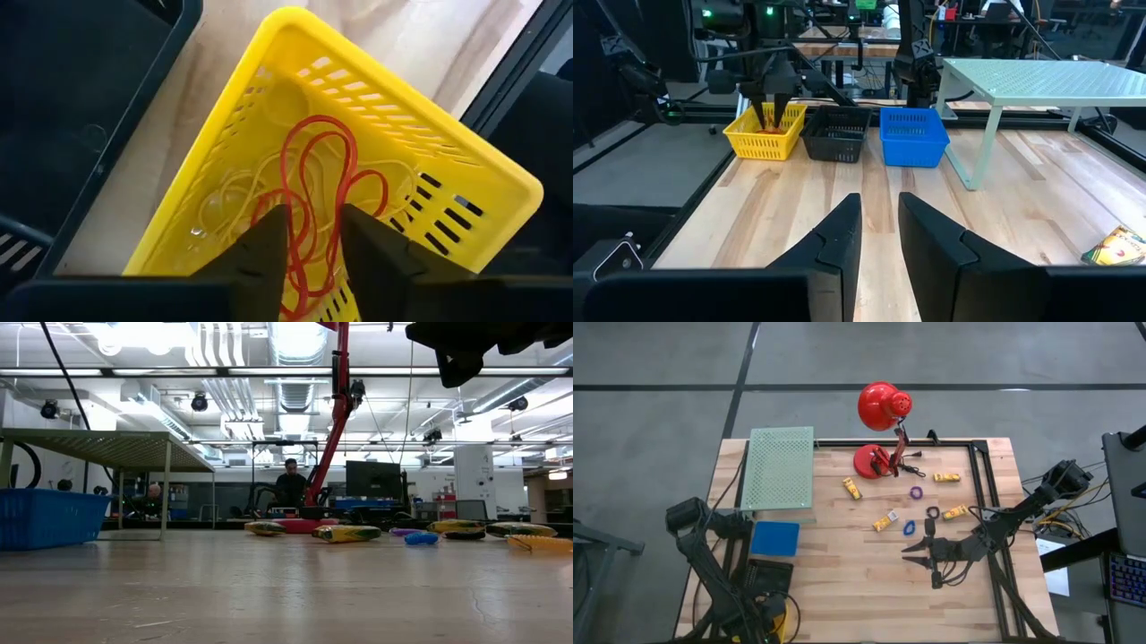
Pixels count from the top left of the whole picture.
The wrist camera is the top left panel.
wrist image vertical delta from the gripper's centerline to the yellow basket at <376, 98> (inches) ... up by 1.7
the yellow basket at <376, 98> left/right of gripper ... right
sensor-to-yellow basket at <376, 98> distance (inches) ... 3.8
